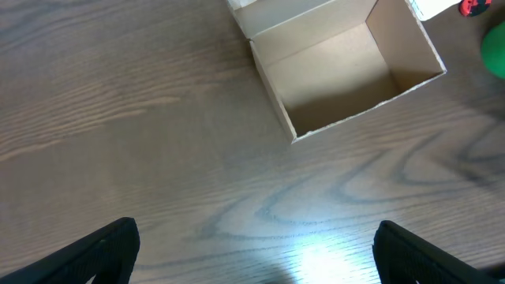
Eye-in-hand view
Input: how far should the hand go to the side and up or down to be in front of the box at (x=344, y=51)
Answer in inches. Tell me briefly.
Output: 5.6 in to the right and 0.9 in up should do it.
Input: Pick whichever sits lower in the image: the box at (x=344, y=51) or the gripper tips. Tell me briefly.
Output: In the image, the gripper tips appear lower than the box at (x=344, y=51).
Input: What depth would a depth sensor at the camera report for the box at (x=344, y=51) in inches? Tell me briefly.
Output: 15.8 in.
